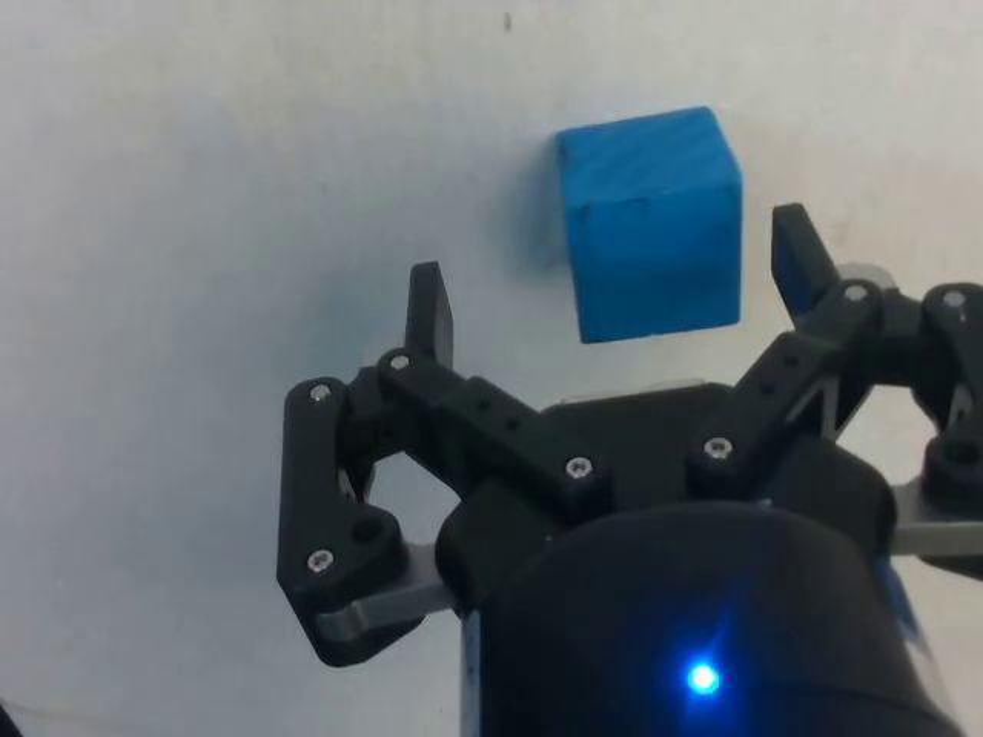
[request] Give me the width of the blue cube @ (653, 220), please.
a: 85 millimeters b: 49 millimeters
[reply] b
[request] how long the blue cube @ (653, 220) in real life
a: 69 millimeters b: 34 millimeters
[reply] a
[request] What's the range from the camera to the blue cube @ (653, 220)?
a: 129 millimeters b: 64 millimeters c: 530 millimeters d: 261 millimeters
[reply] d
